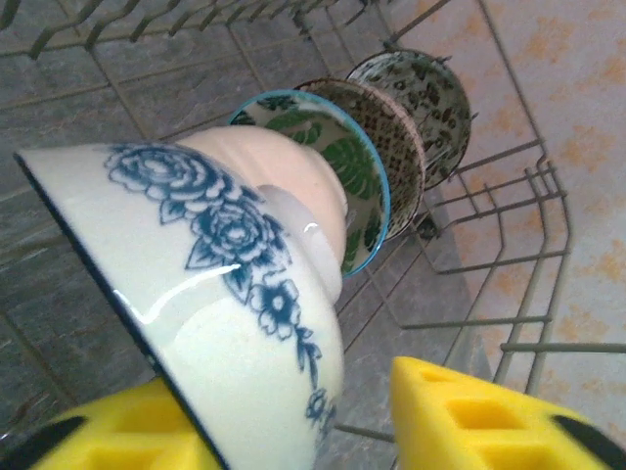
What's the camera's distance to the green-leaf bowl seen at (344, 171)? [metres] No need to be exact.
0.22 m
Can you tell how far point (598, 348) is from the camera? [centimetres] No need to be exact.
21 cm
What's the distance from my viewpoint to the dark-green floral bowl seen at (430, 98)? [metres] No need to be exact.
0.33 m
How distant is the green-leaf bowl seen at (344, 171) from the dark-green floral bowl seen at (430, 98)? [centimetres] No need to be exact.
16 cm
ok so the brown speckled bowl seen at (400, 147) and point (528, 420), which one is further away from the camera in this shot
the brown speckled bowl seen at (400, 147)
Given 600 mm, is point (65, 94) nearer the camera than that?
yes
